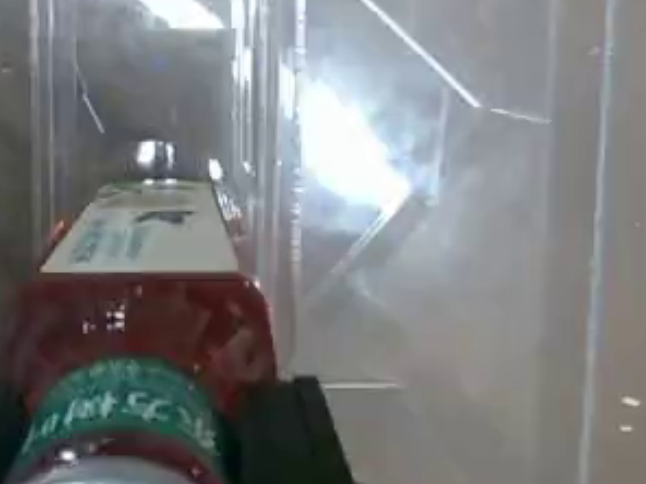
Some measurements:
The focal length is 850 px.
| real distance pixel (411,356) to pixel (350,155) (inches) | 3.9 |
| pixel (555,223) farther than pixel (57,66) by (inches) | 2.2 |
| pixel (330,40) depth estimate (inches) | 14.6 |
